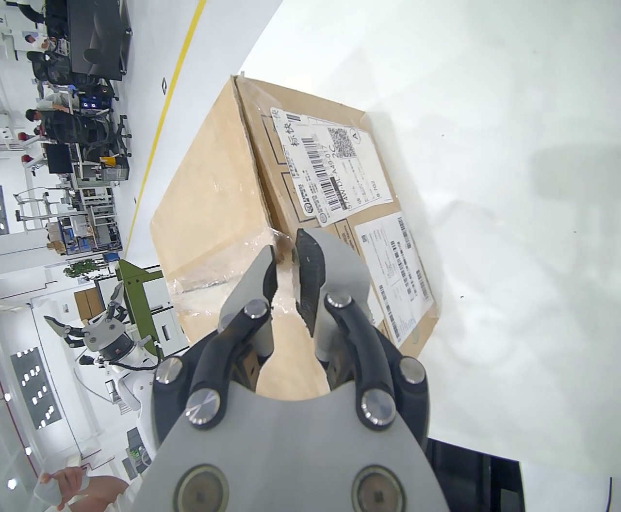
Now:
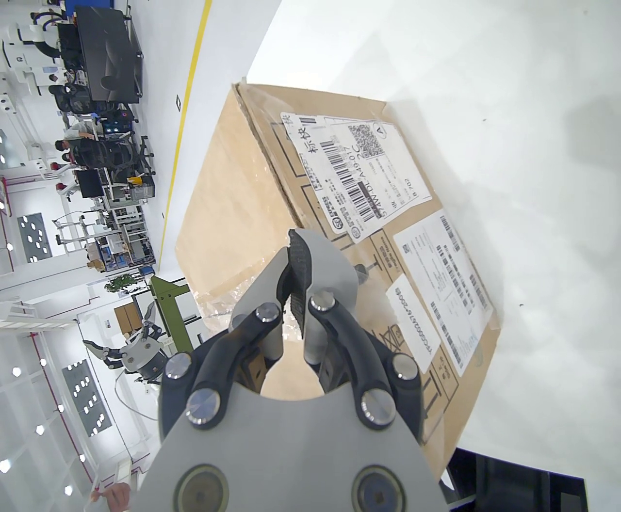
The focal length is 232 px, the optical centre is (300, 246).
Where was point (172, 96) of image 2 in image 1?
[159, 78]
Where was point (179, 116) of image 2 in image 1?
[164, 99]
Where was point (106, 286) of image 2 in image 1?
[65, 270]
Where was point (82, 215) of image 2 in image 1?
[46, 192]
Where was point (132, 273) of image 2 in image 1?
[95, 258]
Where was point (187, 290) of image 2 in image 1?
[158, 274]
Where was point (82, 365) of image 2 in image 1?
[32, 353]
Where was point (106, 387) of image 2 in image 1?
[58, 378]
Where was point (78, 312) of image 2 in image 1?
[32, 295]
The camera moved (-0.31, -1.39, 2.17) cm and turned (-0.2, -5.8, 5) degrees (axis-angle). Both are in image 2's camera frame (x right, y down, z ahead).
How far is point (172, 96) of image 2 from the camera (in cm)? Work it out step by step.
Match in image 1: (159, 78)
Lens distortion: too large to triangulate
Depth by eye ≈ 227.9 cm
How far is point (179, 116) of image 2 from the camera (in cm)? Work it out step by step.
Match in image 1: (164, 99)
Lens distortion: small
Without the rotation = (164, 99) rotated by (0.2, 5.8, -5) degrees = (182, 117)
Shift in x = 182 - 179 = 3 px, too small to triangulate
Depth by eye ≈ 228.3 cm
